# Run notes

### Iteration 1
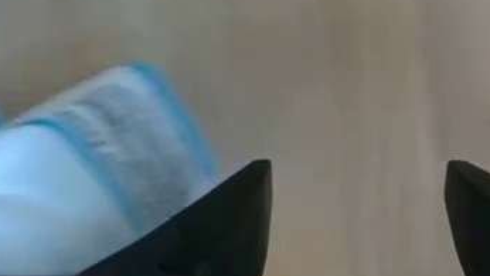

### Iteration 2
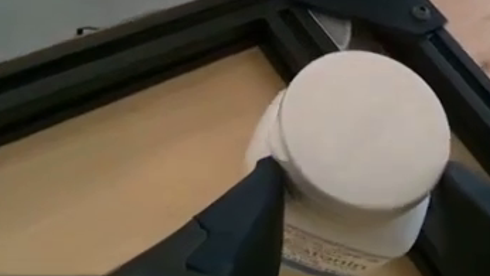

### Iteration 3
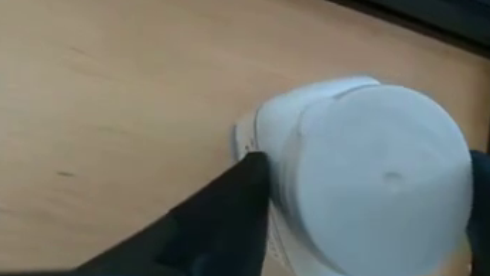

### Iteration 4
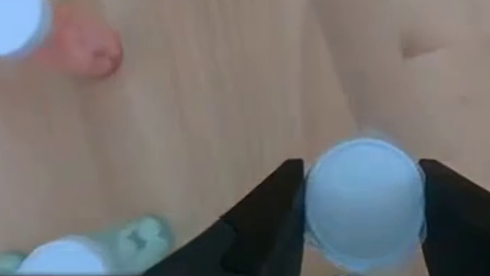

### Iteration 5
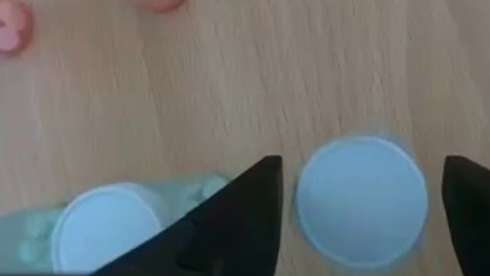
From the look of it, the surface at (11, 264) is 149 mm from the camera.
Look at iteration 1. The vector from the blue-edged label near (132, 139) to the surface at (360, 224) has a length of 86 mm.
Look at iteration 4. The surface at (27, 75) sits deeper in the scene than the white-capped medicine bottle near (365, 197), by 118 mm.
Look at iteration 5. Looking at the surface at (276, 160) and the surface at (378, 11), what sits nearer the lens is the surface at (276, 160).
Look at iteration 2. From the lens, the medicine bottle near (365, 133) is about 96 mm away.
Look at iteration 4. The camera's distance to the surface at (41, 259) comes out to 142 mm.
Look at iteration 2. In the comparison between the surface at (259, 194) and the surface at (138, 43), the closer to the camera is the surface at (259, 194).
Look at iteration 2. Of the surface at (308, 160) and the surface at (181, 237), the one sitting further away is the surface at (308, 160).
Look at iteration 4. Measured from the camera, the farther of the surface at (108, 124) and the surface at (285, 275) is the surface at (108, 124).
